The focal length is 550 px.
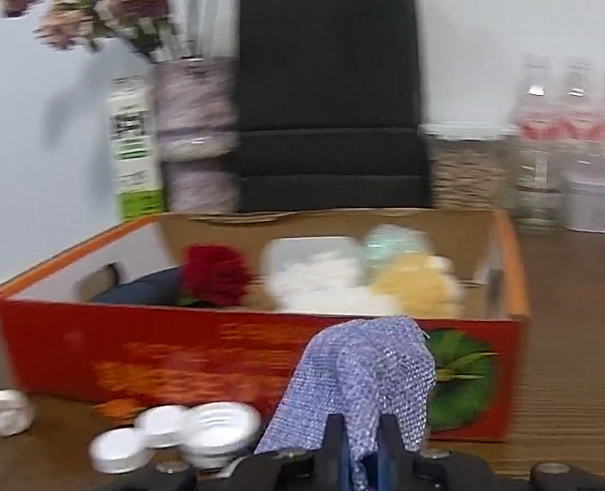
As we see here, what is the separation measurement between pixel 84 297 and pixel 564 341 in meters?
0.362

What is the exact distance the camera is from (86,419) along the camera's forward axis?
31.1 centimetres

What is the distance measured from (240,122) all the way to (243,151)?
0.040 m

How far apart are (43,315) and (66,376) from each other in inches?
1.69

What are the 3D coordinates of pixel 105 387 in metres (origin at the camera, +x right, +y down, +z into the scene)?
(-0.122, 0.084, 0.315)

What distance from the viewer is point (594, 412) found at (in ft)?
0.884

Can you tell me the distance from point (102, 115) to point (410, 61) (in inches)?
22.30

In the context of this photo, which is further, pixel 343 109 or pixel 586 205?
pixel 343 109

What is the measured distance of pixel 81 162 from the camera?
0.972 metres

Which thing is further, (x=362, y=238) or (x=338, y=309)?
(x=362, y=238)

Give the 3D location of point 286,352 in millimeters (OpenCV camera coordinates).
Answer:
(-8, 53, 270)

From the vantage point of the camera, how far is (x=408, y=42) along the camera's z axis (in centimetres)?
64.1

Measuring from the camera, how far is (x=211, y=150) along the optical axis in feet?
2.511

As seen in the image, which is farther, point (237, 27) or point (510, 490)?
point (237, 27)

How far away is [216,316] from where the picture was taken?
0.274m

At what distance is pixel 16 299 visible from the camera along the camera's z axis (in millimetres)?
316

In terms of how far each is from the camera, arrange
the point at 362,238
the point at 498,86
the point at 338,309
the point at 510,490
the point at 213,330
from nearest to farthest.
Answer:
the point at 510,490 < the point at 213,330 < the point at 338,309 < the point at 362,238 < the point at 498,86

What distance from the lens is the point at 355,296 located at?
33.5 centimetres

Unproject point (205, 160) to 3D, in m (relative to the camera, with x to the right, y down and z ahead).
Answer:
(-0.139, -0.122, 0.777)

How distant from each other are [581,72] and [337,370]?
2.256 ft

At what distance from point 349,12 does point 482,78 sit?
215mm

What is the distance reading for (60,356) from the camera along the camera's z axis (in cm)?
31.8

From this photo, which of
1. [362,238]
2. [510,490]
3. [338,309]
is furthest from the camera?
[362,238]
